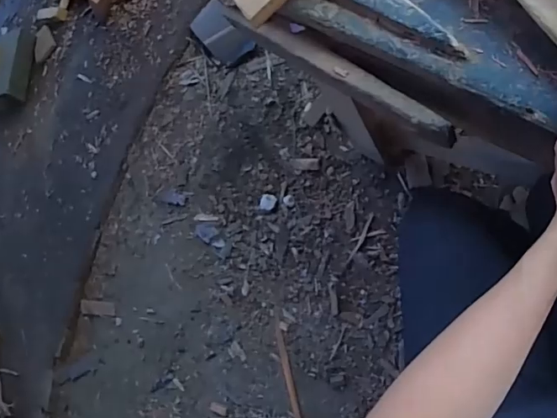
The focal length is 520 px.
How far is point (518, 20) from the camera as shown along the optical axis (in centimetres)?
41.1

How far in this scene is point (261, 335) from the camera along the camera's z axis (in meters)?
1.230

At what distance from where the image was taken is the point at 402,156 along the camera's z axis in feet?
3.460

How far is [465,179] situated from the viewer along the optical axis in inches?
39.64

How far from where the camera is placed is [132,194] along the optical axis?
1.383m

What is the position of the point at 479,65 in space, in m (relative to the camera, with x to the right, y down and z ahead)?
(0.177, -0.130, 0.426)

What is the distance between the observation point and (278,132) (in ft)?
4.048

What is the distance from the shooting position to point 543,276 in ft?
1.047

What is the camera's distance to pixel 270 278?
1.230 metres

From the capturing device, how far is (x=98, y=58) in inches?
58.96
